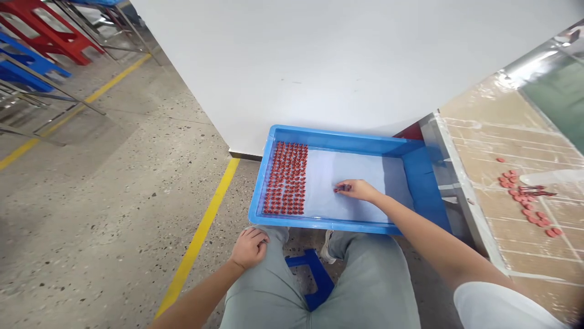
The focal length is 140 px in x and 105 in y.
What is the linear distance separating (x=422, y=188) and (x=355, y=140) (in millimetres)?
343

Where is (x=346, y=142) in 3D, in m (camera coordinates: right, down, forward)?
(0.239, -0.136, 0.586)

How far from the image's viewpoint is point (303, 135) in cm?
56.2

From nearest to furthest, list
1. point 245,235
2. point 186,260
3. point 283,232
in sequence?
point 245,235
point 283,232
point 186,260

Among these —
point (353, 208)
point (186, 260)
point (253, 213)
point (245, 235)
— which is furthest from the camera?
point (186, 260)

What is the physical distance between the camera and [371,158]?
0.61 metres

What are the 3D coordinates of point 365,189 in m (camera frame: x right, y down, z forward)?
(0.233, 0.087, 0.428)

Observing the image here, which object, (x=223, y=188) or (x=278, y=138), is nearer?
(x=278, y=138)

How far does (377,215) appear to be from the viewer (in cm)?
50.9

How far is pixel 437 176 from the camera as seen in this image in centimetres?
41.1

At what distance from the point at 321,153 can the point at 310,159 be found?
55 millimetres

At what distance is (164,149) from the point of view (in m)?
1.18

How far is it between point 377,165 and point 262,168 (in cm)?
48.7

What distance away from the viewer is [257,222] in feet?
1.18

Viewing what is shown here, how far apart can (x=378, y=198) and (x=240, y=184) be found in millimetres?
877

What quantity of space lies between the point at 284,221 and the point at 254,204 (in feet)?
0.33

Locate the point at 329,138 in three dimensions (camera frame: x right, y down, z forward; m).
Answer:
(0.165, -0.155, 0.573)

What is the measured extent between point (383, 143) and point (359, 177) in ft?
0.66

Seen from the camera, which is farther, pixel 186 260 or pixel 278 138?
pixel 186 260

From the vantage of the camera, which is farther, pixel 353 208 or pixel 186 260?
pixel 186 260

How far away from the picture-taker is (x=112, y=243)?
0.93 m

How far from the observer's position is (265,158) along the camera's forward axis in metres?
0.45

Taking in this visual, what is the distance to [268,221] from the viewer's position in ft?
1.19
